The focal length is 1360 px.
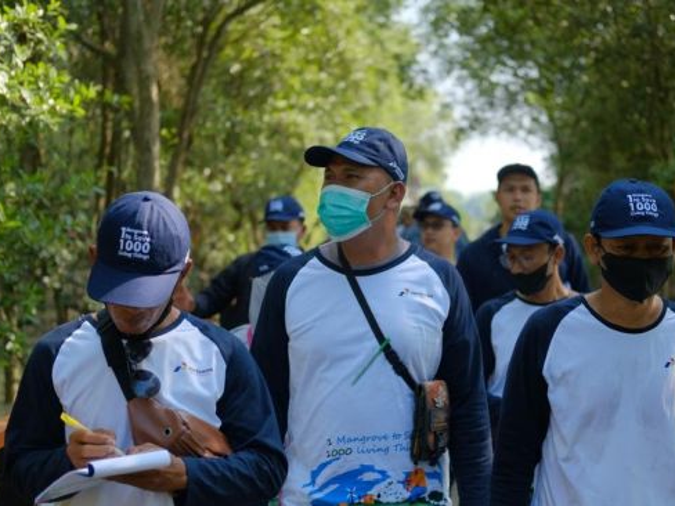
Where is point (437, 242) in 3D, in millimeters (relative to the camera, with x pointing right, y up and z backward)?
(688, 71, -9292)

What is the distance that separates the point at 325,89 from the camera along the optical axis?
23.7 m

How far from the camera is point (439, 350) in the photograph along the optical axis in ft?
14.2

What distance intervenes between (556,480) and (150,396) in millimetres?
1241

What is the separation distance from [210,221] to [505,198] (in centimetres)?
1601

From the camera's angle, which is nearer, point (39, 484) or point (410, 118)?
point (39, 484)

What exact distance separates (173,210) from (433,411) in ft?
3.64

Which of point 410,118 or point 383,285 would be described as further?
point 410,118

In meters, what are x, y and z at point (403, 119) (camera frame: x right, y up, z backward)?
(2.89, 5.87, -59.61)

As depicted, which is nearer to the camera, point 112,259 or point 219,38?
point 112,259

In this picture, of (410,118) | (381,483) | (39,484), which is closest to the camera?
(39,484)

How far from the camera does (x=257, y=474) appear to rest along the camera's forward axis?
356cm

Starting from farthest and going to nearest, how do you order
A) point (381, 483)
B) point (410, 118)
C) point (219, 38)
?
point (410, 118) → point (219, 38) → point (381, 483)

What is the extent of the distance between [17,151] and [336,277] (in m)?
6.40

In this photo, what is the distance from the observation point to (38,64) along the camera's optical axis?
9.22 metres

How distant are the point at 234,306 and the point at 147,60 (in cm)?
327

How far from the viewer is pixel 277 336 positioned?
4.38 meters

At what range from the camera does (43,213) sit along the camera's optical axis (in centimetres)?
946

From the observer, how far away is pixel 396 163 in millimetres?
4485

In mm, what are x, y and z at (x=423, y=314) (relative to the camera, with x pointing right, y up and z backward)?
(274, -195, -4292)

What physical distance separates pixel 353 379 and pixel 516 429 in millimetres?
561

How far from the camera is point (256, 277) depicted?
8278mm

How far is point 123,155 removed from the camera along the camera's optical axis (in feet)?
52.4
